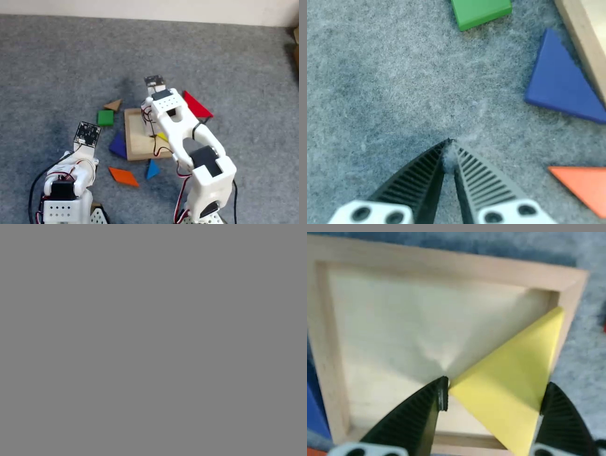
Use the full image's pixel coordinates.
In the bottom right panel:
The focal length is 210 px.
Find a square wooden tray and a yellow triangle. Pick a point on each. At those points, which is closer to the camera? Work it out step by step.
Square wooden tray: pixel (447, 259), depth ≈ 8.3 cm
Yellow triangle: pixel (512, 381), depth ≈ 10.4 cm
Comparison: 8.3 < 10.4
Closer: square wooden tray
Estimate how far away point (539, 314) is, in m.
0.099
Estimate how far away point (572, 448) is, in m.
0.075
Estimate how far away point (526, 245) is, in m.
0.089
